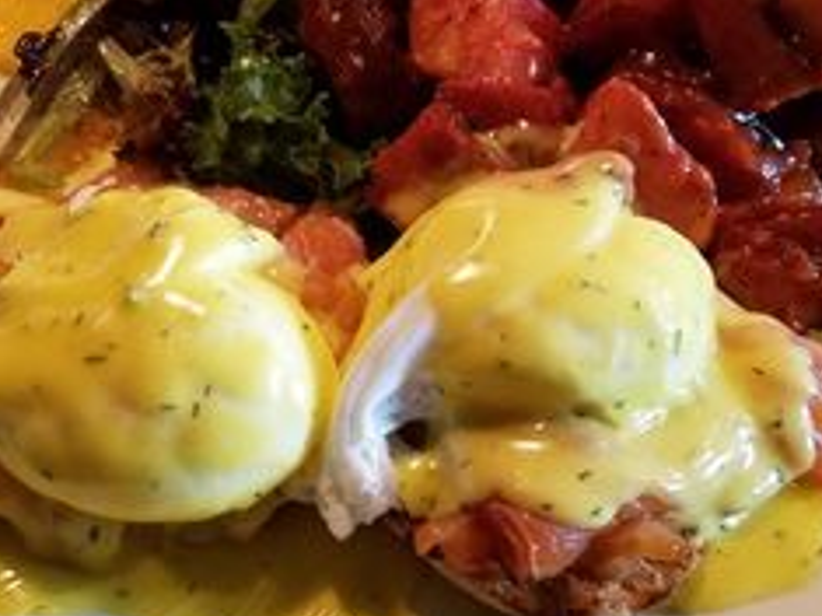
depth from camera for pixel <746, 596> 17.4 in
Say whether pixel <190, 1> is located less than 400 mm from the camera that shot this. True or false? False
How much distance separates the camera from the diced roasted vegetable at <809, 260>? 19.0 in
